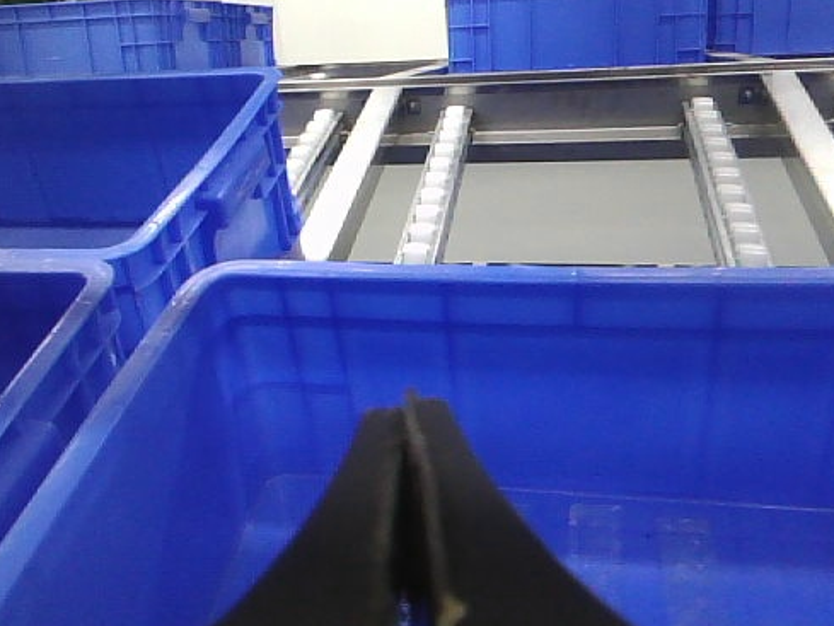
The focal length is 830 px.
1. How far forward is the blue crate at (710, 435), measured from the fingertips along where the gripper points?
29.1 centimetres
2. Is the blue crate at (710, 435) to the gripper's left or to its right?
right
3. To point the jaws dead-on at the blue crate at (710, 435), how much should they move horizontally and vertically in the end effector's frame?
17.3 centimetres right, 19.1 centimetres down
